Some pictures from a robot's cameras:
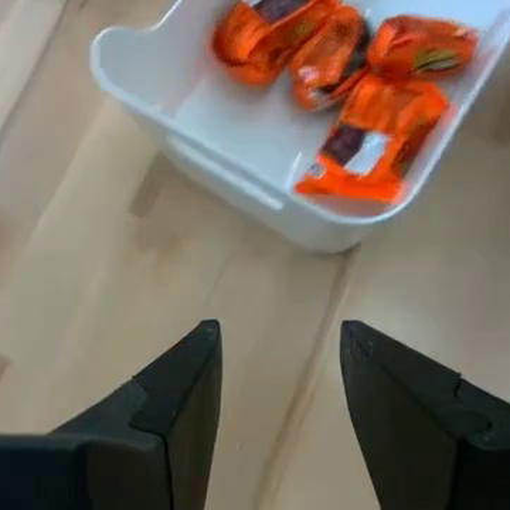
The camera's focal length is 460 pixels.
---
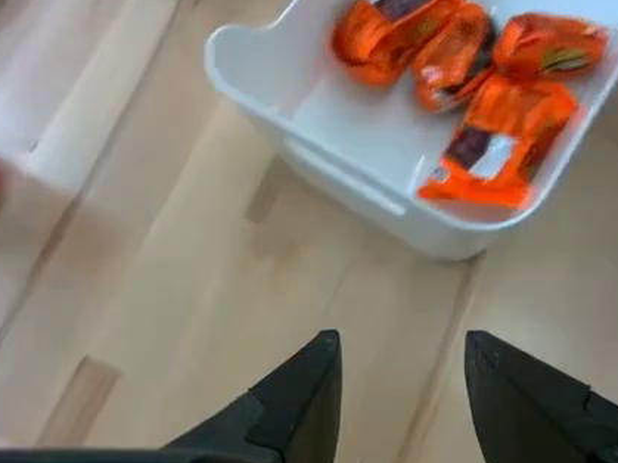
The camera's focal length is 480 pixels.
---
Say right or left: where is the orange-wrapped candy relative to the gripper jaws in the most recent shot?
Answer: right
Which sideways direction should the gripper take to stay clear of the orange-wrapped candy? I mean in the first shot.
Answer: left
